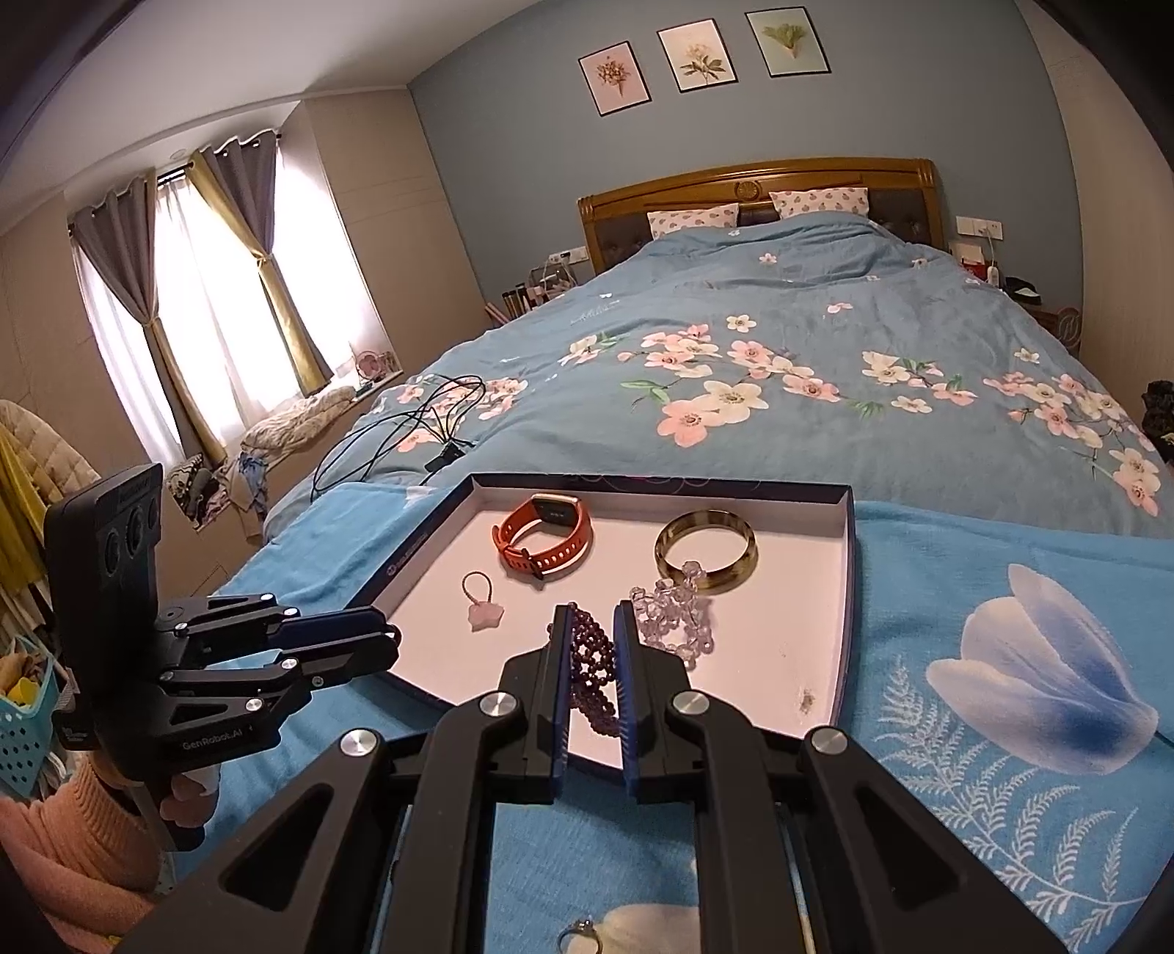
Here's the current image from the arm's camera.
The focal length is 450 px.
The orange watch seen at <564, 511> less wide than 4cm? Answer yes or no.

No.

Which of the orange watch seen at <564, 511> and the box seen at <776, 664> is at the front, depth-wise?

That's the box.

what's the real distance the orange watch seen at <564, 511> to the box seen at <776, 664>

approx 17.8cm

